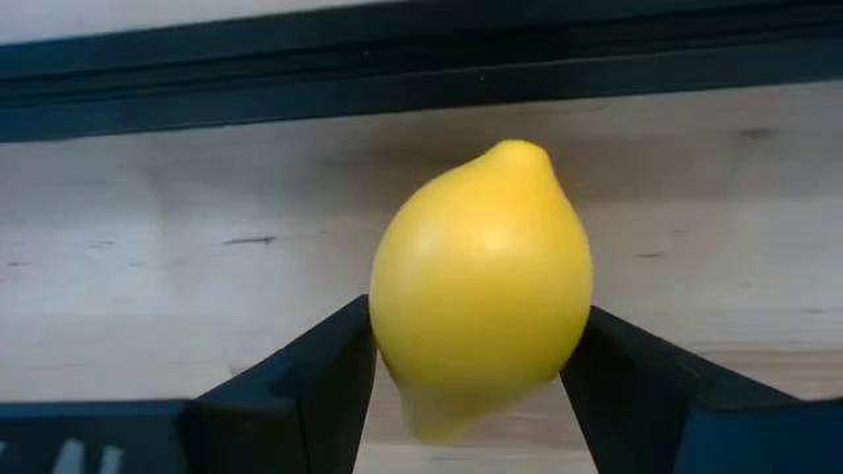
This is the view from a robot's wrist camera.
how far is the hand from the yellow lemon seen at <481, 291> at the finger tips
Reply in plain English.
Measured at the fingertips, my distance to the yellow lemon seen at <481, 291> is 0.033 meters.
